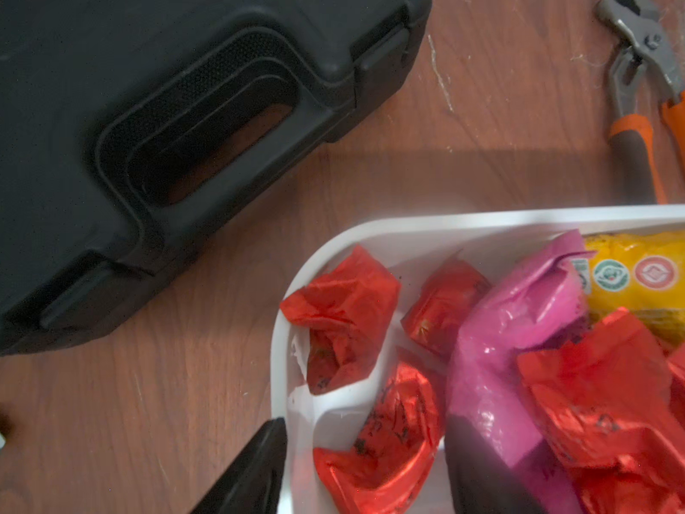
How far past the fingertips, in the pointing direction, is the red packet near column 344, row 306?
Roughly 2.4cm
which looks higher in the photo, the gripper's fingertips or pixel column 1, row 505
The gripper's fingertips
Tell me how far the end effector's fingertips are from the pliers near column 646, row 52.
Roughly 30.2cm
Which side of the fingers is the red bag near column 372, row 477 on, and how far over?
Right: 0.2cm
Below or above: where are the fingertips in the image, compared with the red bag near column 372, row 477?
Above
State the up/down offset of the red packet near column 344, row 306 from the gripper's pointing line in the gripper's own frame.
Up: 2.8cm
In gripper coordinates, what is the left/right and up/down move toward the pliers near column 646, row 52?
Right: 20.2cm, then up: 12.2cm
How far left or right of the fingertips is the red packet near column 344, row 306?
Left: 0.9cm
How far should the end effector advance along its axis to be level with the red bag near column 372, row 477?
Roughly 1.8cm
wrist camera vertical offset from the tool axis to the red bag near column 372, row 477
Down: 6.2cm
